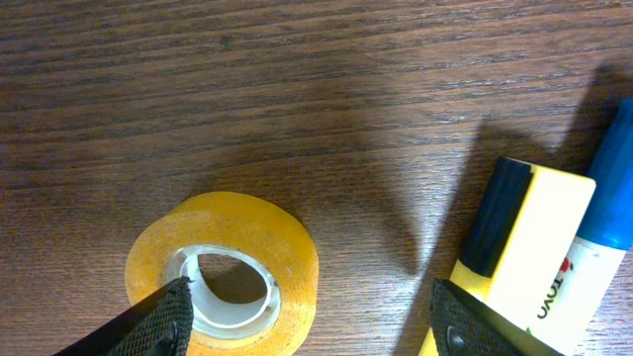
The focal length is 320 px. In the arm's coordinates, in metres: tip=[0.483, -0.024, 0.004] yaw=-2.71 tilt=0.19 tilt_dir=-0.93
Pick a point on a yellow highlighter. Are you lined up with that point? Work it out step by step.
Yellow highlighter: at (537, 197)
Going straight down, the gripper lands at: (312, 294)
Gap right in the image ≈ 0.058 m
Gap up in the image ≈ 0.032 m
Image right, in the arm's axes = (cos(yaw), sin(yaw)) = (cos(-2.71), sin(-2.71)) = (-0.908, -0.418)
Image up, in the arm's axes = (-sin(yaw), cos(yaw)) = (0.418, -0.908)
Move = gap right × image right + gap up × image up = 0.058 × (-0.908, -0.418) + 0.032 × (0.418, -0.908) = (-0.039, -0.053) m
Target = tip + move = (0.483, -0.024) + (-0.039, -0.053) = (0.444, -0.077) m
Distance to move = √((-0.039)² + (-0.053)²) = 0.066 m
Lined up (within 0.02 m)? 0.066 ≥ 0.02, so no
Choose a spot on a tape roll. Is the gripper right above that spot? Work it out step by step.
Tape roll: at (227, 223)
Going straight down, the gripper lands at: (312, 294)
Gap right in the image ≈ -0.024 m
Gap up in the image ≈ 0.023 m
Image right, in the arm's axes = (cos(yaw), sin(yaw)) = (cos(-2.71), sin(-2.71)) = (-0.908, -0.418)
Image up, in the arm's axes = (-sin(yaw), cos(yaw)) = (0.418, -0.908)
Move = gap right × image right + gap up × image up = -0.024 × (-0.908, -0.418) + 0.023 × (0.418, -0.908) = (0.031, -0.011) m
Target = tip + move = (0.483, -0.024) + (0.031, -0.011) = (0.514, -0.035) m
Distance to move = √(0.031² + (-0.011)²) = 0.033 m
Lined up (within 0.02 m)? 0.033 ≥ 0.02, so no
